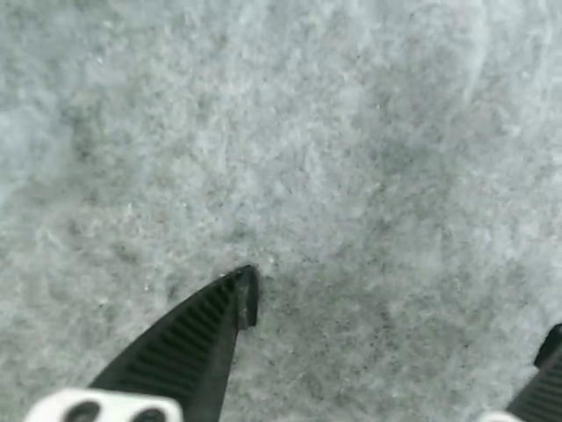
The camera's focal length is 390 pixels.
Is the separation between the spot at pixel (215, 114) and the camera under 60 millimetres? Answer yes or no.
=> No.
Straight-line distance, the spot at pixel (346, 170) to the spot at pixel (149, 310) in millimetres? Answer in a sentence.
=> It's about 69 millimetres.
I'd like to know the distance between the spot at pixel (135, 171) and the spot at pixel (450, 386). I need it in millimetres. Tell me briefly.
=> Just about 129 millimetres.
Tell me how far it is between the spot at pixel (215, 114) and the spot at pixel (349, 32). I need it in millimetres. Tell me briefly.
=> 44 millimetres
Give the depth of the spot at pixel (149, 310) relative to the camera. I need it in millimetres. Tell me briefly.
=> Looks like 111 millimetres.
Report the depth value at the spot at pixel (349, 32). I need it in millimetres. Tell me briefly.
=> Around 110 millimetres.
I'd like to know which is nearer the camera: the spot at pixel (450, 386) or the spot at pixel (117, 320). Answer in a sentence.
=> The spot at pixel (117, 320) sits closer.
Find the distance between the spot at pixel (135, 171) and the camera. I need it in millimetres. Tell me briefly.
=> Maybe 103 millimetres.
